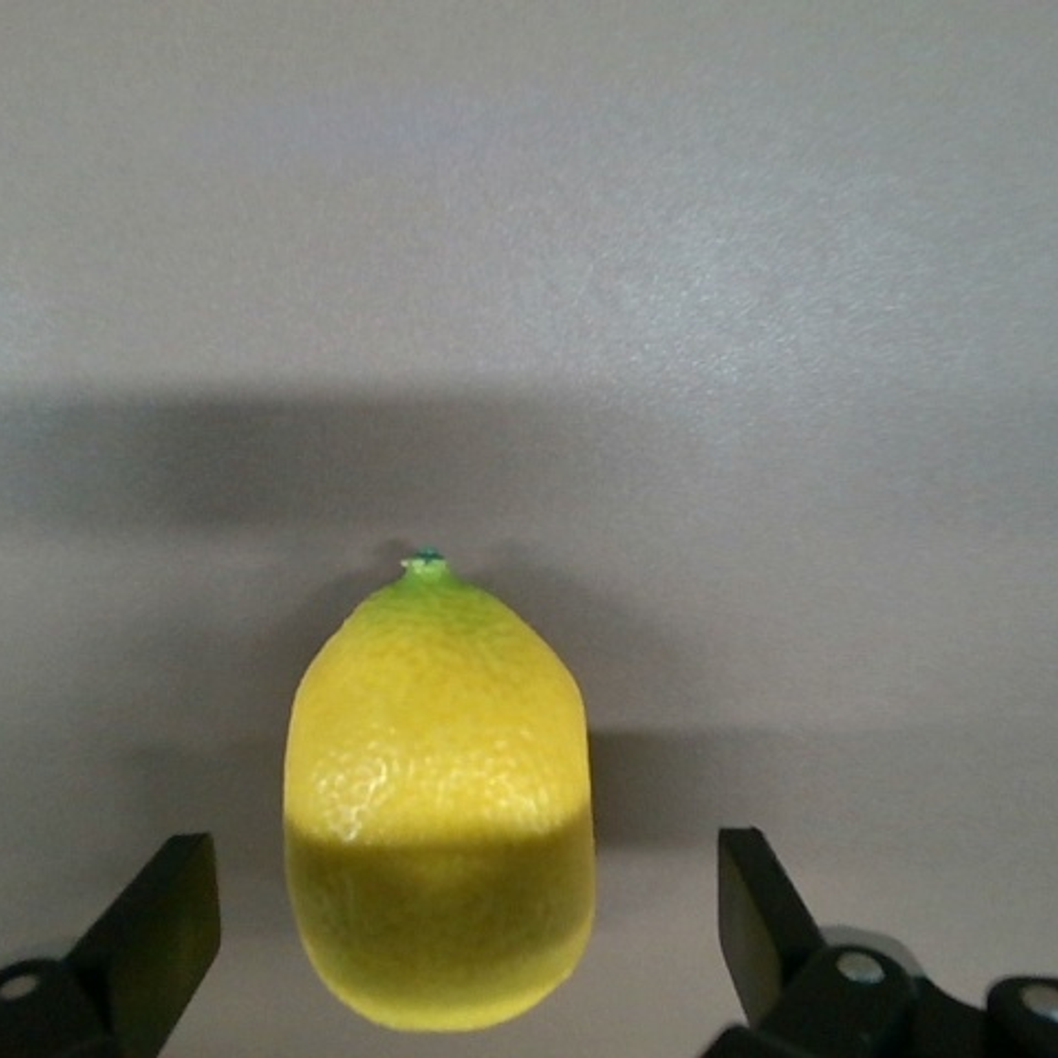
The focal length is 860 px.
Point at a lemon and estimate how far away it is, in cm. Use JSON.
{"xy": [439, 821], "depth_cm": 13.3}
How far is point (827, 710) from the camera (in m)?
0.190
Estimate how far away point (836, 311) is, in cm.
17.5
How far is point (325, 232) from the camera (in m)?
0.171
